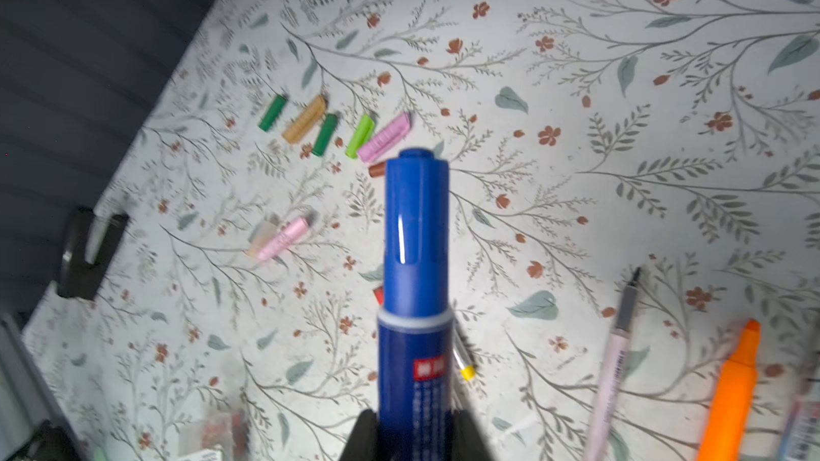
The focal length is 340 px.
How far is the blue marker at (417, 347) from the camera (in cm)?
7.8
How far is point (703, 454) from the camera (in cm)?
18.5
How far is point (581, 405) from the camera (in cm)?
21.9
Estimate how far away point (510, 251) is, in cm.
25.8
